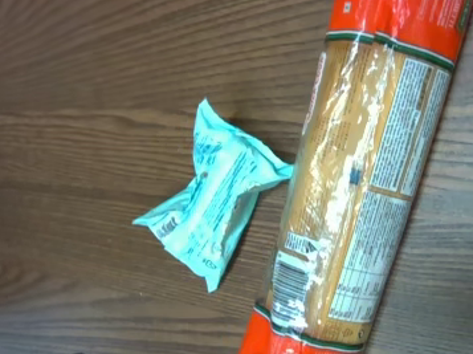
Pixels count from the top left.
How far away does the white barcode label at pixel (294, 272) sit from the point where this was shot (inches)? 10.4 in.
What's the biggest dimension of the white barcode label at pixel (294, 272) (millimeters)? 45 mm.
